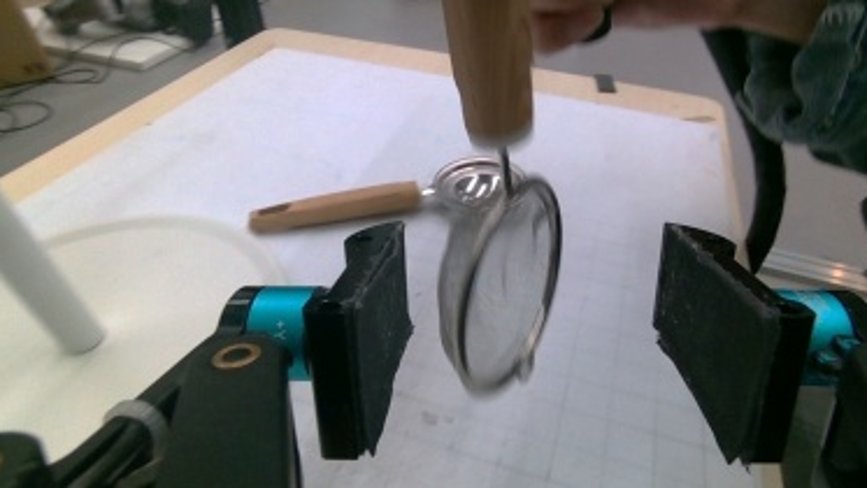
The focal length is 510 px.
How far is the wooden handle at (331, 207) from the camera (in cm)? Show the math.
Actual span: about 11.7 cm
Opposite edges: (249, 221), (418, 193)
Apparent span = sqrt((418 - 249)^2 + (221 - 193)^2) = 171 px
Distance = focal length * actual span / apparent span = 510 * 11.7 / 171 = 34.9 cm
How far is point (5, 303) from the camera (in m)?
0.281
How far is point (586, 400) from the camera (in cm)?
26.7
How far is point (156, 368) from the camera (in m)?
0.256
